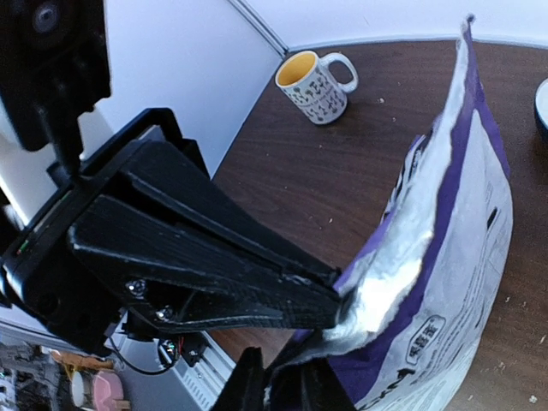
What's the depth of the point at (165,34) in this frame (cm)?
57.9 cm
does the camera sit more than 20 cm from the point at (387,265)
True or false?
false
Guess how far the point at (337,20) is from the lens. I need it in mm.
589 mm
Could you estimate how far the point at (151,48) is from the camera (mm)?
568 mm
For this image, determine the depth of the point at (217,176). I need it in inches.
27.3 in
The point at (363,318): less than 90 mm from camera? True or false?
true
